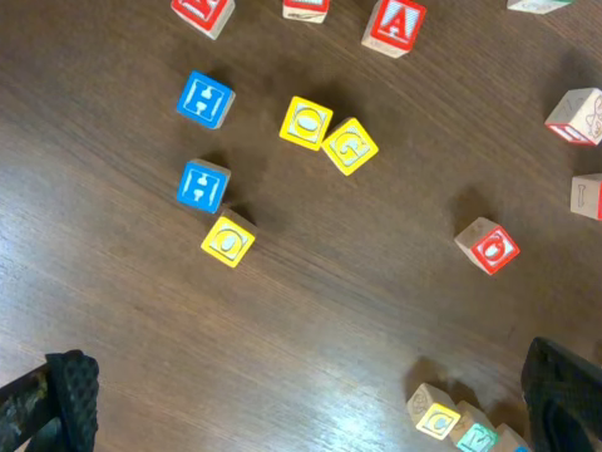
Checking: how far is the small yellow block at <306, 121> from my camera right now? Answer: 11.3 inches
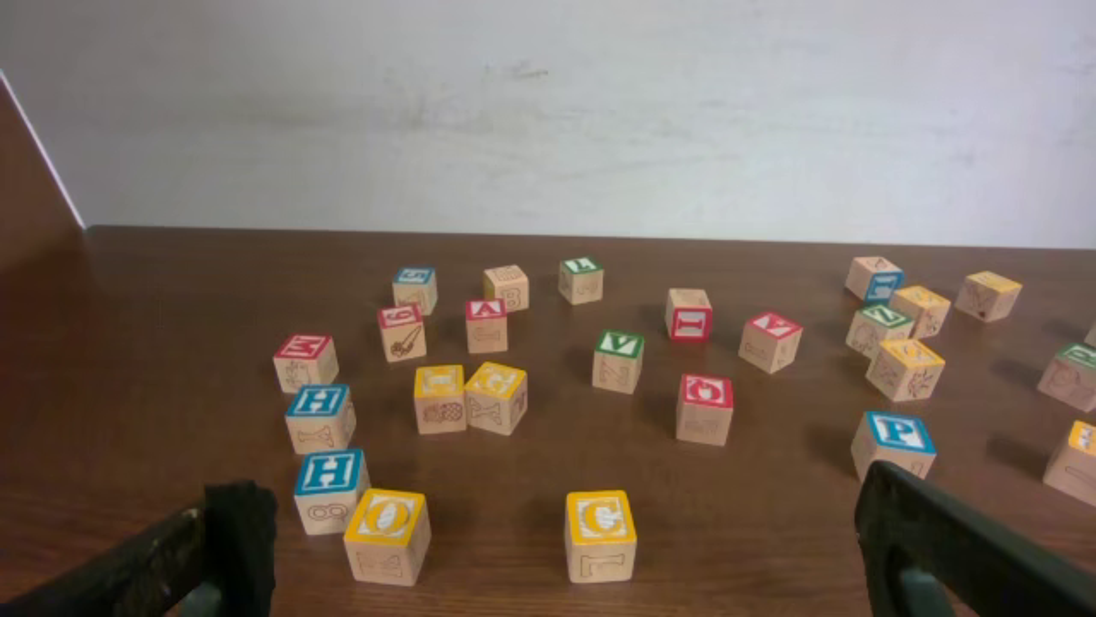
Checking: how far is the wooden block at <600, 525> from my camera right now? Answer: 10.3 inches
